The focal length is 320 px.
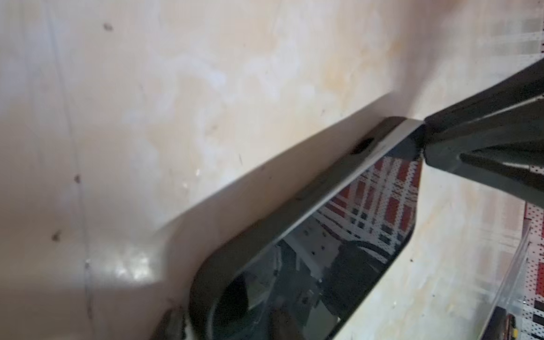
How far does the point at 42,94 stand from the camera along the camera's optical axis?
6.0 cm

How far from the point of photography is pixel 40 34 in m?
0.058

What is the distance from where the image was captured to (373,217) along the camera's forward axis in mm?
158

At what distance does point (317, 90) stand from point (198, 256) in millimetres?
75

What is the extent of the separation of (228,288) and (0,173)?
0.214ft

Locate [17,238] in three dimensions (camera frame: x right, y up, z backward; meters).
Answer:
(-0.056, -0.014, -0.063)

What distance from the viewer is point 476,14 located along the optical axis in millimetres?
265

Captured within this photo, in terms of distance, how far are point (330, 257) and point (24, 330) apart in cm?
10.6

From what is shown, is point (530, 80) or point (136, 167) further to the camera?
point (530, 80)

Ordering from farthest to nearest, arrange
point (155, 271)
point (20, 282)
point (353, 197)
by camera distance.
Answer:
1. point (353, 197)
2. point (155, 271)
3. point (20, 282)

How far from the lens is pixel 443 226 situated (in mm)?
279

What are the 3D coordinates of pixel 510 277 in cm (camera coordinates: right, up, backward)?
(36.1, -15.3, -56.3)

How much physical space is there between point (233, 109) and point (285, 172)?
0.035 m

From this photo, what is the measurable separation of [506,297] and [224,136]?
2.026 ft

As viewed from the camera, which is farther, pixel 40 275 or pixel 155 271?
pixel 155 271

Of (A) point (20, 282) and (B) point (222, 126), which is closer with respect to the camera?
(A) point (20, 282)

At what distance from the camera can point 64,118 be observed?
0.211ft

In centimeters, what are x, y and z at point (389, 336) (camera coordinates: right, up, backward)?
(7.5, -10.1, -23.1)

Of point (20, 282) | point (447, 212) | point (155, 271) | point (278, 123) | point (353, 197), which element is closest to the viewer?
point (20, 282)

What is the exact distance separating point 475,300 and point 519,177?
29.7 cm

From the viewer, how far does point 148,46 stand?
7.5 cm

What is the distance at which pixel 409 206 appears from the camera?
7.29 inches

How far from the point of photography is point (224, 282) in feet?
0.311
